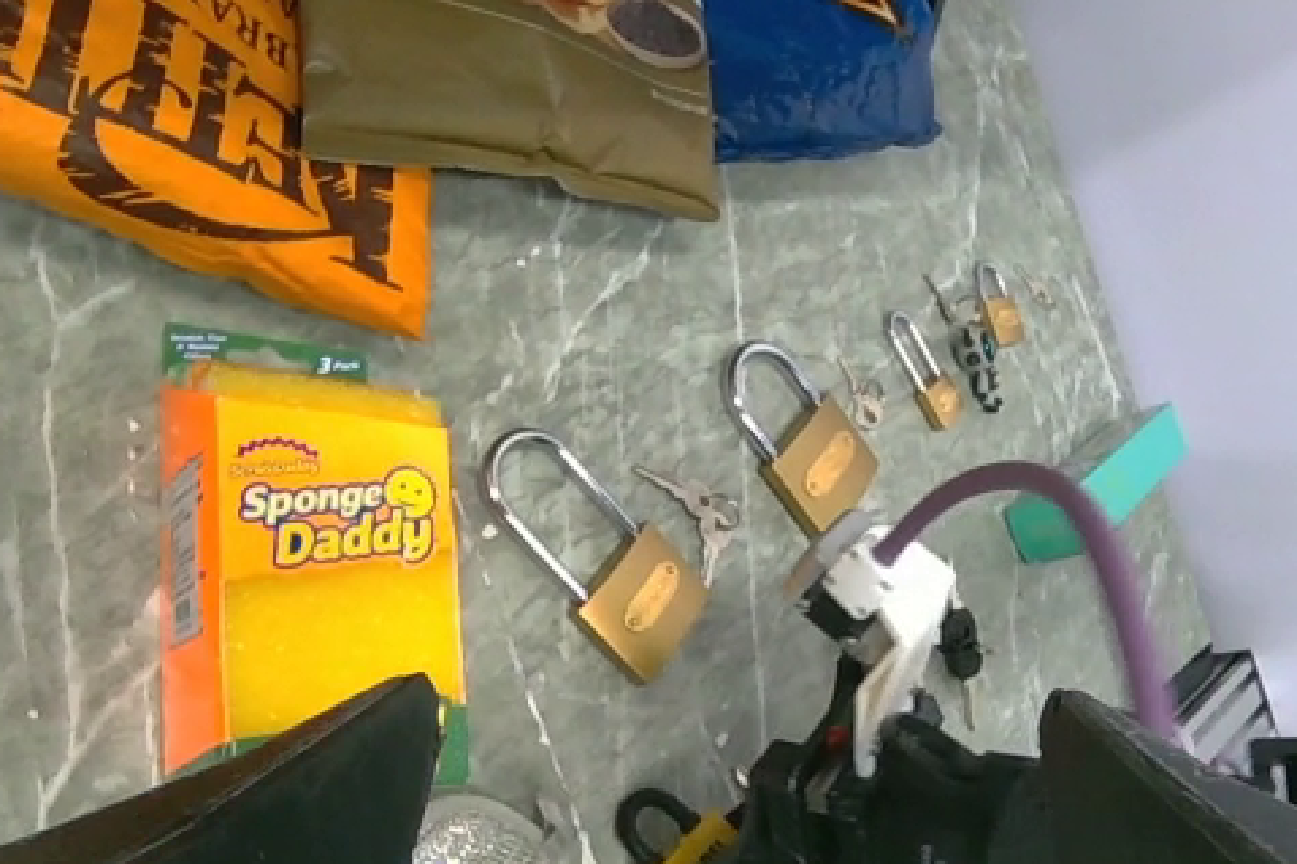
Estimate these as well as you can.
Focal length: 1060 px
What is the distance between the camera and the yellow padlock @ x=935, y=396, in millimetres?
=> Maybe 632 millimetres.
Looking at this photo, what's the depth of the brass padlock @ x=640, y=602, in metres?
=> 0.448 metres from the camera.
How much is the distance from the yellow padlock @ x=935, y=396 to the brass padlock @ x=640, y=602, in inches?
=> Estimated: 10.5 inches.
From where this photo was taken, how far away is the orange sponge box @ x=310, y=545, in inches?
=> The depth is 12.0 inches.
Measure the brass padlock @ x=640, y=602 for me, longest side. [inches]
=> That's around 4.4 inches.
